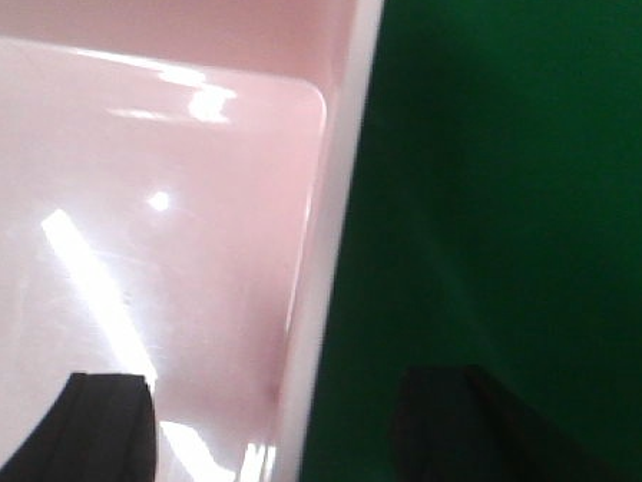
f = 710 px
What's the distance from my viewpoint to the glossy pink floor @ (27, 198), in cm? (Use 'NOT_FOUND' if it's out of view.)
22.6 centimeters.
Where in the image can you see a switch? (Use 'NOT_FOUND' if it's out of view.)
NOT_FOUND
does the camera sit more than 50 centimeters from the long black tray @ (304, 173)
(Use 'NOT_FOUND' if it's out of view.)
NOT_FOUND
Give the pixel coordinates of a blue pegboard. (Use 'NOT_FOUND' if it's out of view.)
NOT_FOUND
